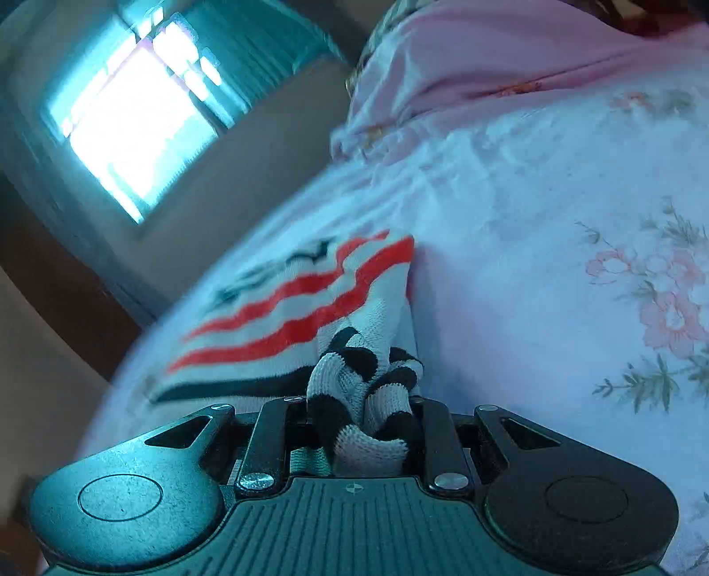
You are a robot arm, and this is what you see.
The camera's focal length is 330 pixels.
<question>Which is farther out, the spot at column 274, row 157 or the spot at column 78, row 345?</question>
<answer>The spot at column 78, row 345 is the farther one.</answer>
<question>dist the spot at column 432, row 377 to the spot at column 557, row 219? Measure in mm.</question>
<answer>Somewhere around 125 mm.</answer>
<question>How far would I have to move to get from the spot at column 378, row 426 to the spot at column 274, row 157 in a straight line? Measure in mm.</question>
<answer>My estimate is 1703 mm.</answer>
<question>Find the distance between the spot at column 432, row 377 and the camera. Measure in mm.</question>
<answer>158 mm.</answer>
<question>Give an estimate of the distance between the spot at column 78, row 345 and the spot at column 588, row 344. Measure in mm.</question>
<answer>Estimated: 2877 mm.</answer>
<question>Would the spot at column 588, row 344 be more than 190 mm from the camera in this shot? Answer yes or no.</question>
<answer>no</answer>
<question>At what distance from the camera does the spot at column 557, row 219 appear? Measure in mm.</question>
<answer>171 mm.</answer>
